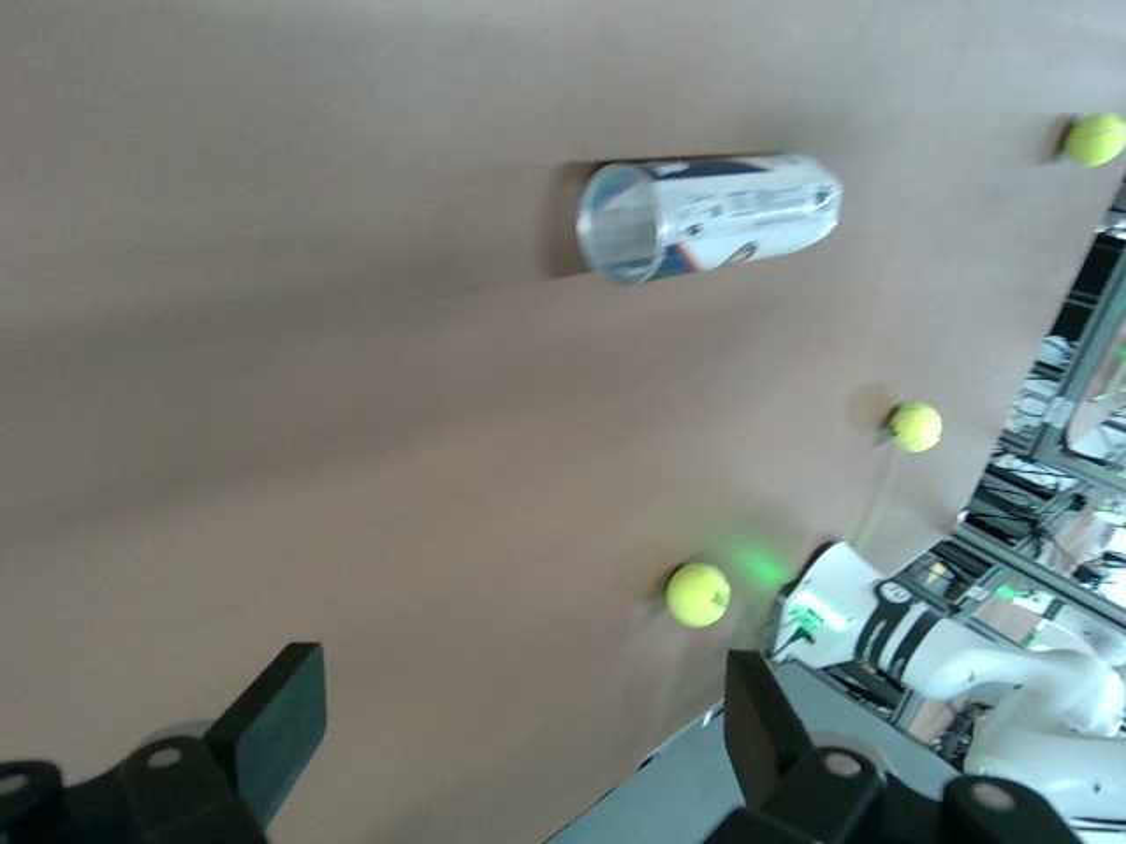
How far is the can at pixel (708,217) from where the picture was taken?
42.5 centimeters.

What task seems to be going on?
The robot seems to be getting ready to pick up tennis balls, perhaps to put them in the clear container.

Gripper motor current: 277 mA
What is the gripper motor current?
277 mA

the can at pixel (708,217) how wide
7.0 centimeters.

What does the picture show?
A gripper's view of a plain surface with three yellow-green balls, a clear labelled tube on its side and a white robot arm nearby.

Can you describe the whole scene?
Three tennis balls and an open, clear tube with a printed label lie on a plain, light brownish surface. Two dark gripper fingers reach in from the bottom edge. At the right, a white robot arm with a glowing green light stands near metal framing and cables.

